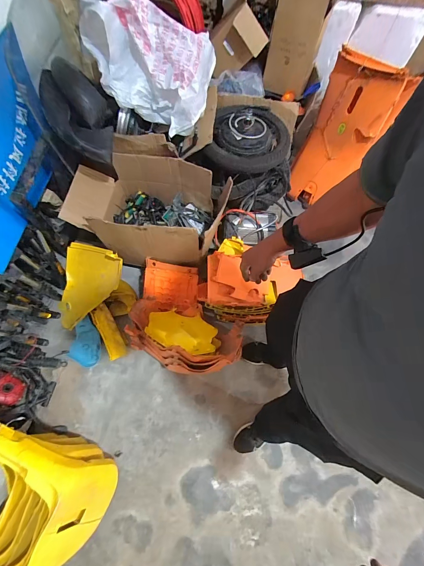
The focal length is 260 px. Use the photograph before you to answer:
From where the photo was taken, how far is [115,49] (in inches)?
36.77

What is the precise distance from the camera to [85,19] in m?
0.868

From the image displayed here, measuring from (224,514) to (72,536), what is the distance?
21.75 inches

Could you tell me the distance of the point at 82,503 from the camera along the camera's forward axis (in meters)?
0.873

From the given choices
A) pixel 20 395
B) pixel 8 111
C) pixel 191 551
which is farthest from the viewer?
pixel 20 395

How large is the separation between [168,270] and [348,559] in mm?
1330

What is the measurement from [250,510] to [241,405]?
0.385 metres

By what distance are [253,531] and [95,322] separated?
3.570 ft

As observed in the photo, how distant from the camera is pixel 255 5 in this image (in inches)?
40.61

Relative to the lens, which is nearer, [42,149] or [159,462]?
[42,149]

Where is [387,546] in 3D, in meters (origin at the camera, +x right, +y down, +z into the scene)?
(0.674, 1.016, 1.027)

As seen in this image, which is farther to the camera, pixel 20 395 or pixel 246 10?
pixel 20 395

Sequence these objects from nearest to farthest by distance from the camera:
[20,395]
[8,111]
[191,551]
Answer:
1. [8,111]
2. [191,551]
3. [20,395]

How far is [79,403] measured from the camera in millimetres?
1167

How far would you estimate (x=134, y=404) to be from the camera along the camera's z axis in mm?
1163

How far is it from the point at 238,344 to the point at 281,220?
27.28 inches

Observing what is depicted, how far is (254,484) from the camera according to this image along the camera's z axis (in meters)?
1.091

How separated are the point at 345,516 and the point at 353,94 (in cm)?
170.1

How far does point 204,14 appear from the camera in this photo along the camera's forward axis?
1.175 m

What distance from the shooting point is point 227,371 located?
50.12 inches

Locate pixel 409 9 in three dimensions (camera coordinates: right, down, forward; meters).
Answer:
(0.764, -1.059, 1.053)

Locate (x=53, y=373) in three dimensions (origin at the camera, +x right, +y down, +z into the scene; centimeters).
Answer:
(-72.6, 41.5, 118.6)

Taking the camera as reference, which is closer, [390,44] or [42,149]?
[42,149]
